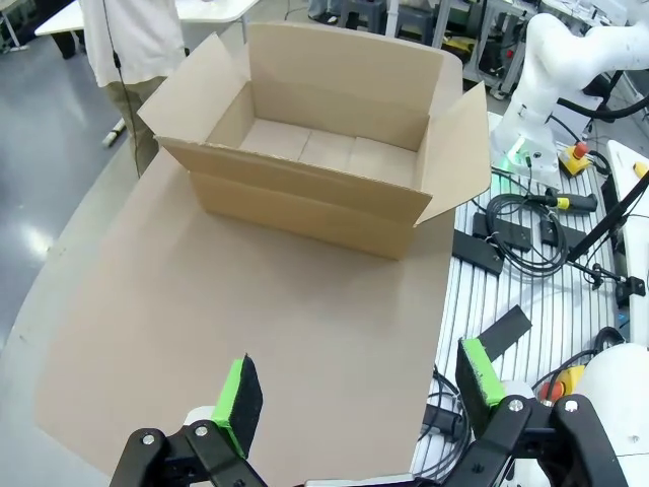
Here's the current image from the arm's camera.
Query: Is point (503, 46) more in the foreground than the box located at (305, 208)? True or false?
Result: false
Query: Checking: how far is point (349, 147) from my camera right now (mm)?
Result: 706
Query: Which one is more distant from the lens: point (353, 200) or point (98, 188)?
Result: point (98, 188)
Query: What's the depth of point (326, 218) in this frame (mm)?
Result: 535
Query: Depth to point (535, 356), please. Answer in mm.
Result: 650
